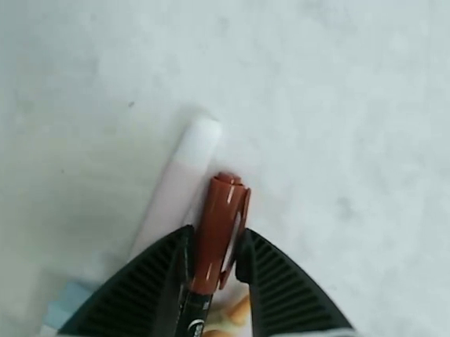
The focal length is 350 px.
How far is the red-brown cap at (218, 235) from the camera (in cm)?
12.8
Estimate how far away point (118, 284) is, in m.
0.101
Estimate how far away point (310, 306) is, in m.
0.094
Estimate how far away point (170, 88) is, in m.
0.113
